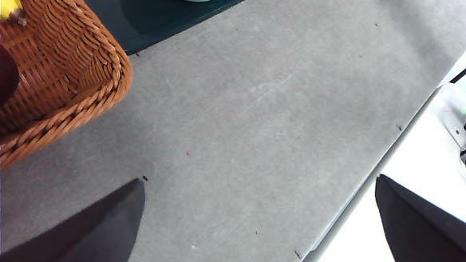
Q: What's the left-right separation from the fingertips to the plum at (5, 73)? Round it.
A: 7 inches to the left
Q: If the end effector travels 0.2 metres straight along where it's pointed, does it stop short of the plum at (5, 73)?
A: No
